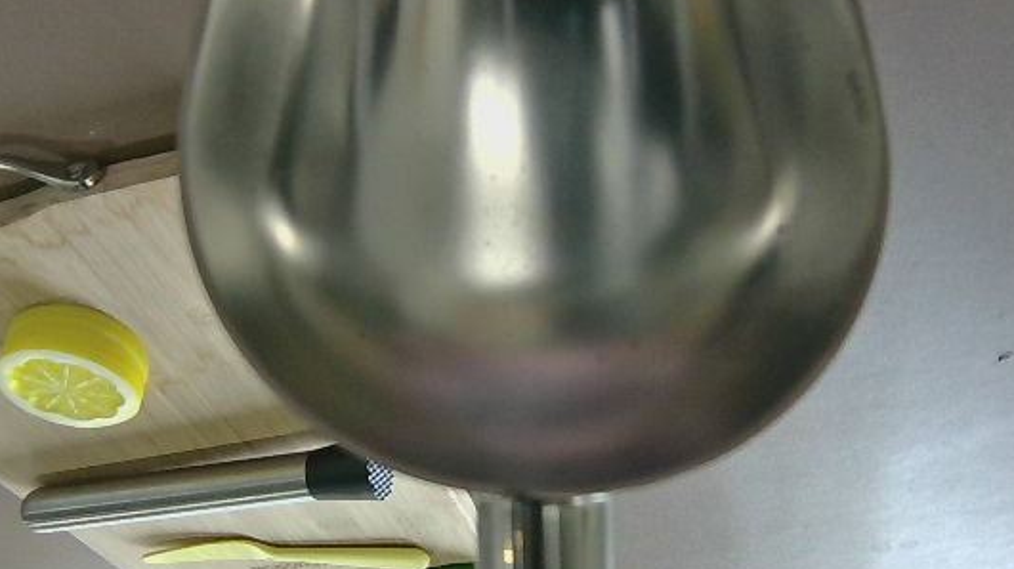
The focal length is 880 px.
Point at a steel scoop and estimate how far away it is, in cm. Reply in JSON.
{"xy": [535, 128], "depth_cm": 11.2}
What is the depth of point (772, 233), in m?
0.119
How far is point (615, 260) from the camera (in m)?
0.113
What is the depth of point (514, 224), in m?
0.112
